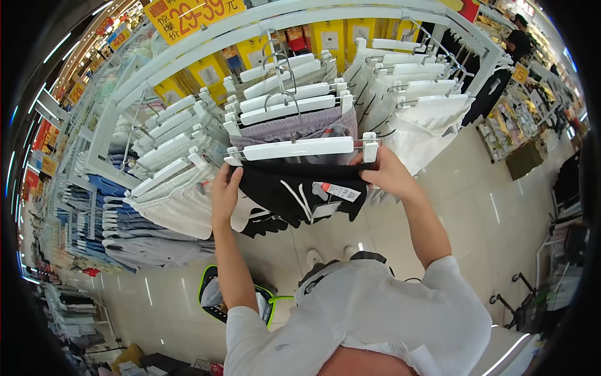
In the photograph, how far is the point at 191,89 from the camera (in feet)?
1.926

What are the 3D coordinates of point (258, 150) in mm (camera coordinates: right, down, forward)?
(-80, -54, 338)

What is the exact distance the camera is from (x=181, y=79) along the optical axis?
514 millimetres

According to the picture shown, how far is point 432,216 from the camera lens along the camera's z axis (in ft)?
1.011

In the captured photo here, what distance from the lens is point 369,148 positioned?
1.008 ft

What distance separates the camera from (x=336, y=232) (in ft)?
4.809

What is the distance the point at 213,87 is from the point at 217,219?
47.0 cm

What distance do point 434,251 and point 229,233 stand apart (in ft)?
1.473

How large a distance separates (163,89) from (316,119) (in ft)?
1.706

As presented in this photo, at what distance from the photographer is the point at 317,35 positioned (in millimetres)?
484

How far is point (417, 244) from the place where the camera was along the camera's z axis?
347mm

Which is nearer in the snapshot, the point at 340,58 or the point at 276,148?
the point at 276,148

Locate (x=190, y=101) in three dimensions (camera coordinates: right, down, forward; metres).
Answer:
(-0.314, -0.222, 0.441)

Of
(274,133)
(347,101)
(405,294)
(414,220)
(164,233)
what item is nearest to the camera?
(405,294)

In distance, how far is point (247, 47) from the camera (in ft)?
1.464

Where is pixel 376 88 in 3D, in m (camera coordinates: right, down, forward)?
(0.195, -0.242, 0.437)

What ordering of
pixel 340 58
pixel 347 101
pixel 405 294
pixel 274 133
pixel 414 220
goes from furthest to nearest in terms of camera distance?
pixel 340 58 → pixel 274 133 → pixel 347 101 → pixel 414 220 → pixel 405 294

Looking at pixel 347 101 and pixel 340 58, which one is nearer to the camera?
pixel 347 101

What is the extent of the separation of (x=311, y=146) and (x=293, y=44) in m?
1.746

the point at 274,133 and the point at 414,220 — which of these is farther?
the point at 274,133

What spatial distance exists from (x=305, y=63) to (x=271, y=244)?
136.0cm

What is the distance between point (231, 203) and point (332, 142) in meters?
0.234

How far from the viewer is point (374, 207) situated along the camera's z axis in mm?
1321
